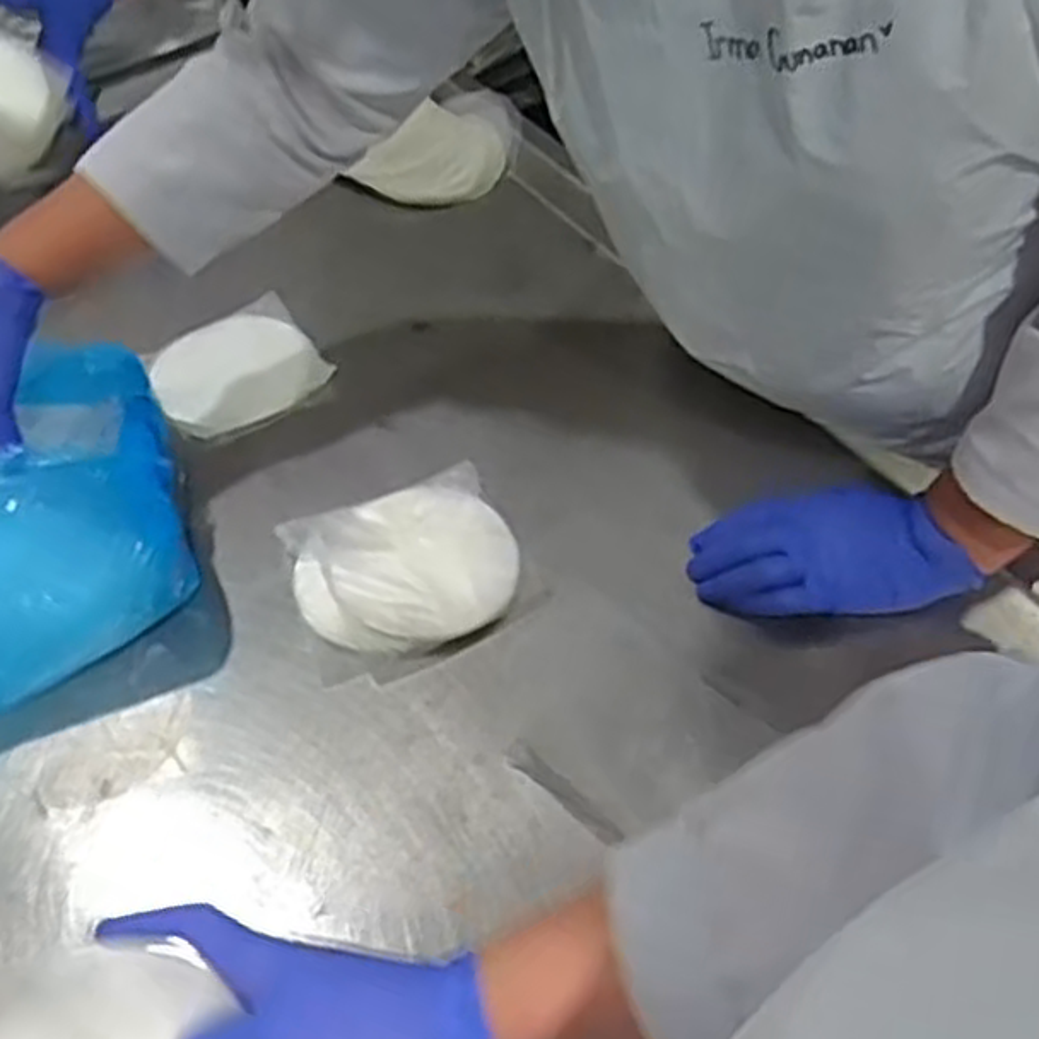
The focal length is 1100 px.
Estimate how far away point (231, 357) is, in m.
0.86
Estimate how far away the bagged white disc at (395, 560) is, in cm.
75.1
